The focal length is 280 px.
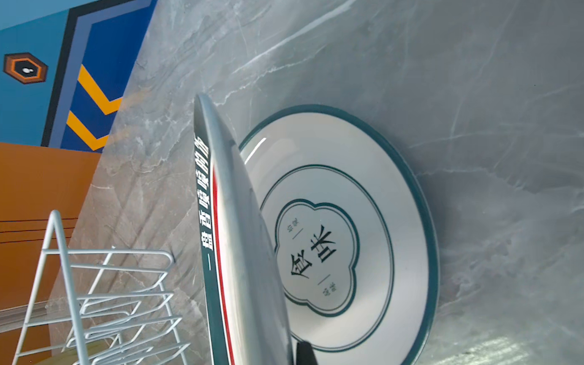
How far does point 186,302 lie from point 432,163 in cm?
28.2

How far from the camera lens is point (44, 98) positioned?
425 millimetres

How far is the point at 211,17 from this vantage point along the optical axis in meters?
0.30

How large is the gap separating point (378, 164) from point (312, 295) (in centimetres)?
9.6

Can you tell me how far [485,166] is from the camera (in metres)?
0.14

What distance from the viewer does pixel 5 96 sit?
400mm

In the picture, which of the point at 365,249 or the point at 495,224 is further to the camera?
the point at 365,249

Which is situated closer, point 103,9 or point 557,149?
point 557,149

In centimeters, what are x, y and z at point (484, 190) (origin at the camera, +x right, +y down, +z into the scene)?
(9.4, 0.4, 13.8)

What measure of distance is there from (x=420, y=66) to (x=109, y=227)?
0.51m

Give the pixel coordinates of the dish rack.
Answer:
(79, 300)

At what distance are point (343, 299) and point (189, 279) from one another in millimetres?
198

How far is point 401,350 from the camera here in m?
0.14

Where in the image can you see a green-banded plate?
(241, 255)

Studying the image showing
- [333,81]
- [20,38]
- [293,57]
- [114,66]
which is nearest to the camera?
[333,81]

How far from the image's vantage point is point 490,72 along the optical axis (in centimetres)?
14.0

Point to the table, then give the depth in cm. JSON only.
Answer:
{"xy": [552, 80], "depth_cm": 12.5}

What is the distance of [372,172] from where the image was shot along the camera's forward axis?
0.535 feet

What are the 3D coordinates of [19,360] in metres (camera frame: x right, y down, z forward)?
(-0.714, 0.437, 0.722)

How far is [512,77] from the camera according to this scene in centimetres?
13.4
